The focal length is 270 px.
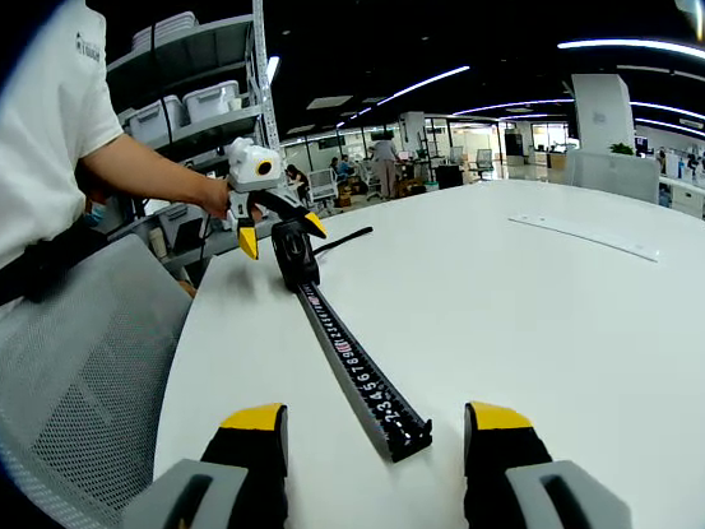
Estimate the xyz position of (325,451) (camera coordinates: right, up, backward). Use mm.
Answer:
(-18, -106, -126)

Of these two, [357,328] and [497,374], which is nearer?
[497,374]

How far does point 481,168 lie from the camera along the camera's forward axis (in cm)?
504.1

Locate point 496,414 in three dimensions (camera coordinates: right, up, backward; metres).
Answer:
(0.054, -0.058, -0.081)

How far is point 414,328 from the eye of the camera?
0.719 ft

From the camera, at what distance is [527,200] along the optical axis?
57.5 cm

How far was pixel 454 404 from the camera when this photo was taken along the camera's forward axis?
0.451 ft

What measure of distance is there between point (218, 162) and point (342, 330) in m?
2.267

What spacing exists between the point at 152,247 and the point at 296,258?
1317mm

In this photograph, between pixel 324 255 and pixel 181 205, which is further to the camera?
pixel 181 205

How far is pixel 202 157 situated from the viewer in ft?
6.425

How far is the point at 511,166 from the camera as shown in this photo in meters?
4.856

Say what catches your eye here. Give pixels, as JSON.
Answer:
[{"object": "mesh office chair", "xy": [55, 386]}]

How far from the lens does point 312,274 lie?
0.333 meters

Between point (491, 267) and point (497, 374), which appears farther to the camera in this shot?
point (491, 267)

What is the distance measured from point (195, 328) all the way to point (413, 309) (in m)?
0.274

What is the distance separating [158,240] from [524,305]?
1.504 meters

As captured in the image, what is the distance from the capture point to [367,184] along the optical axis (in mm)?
5379
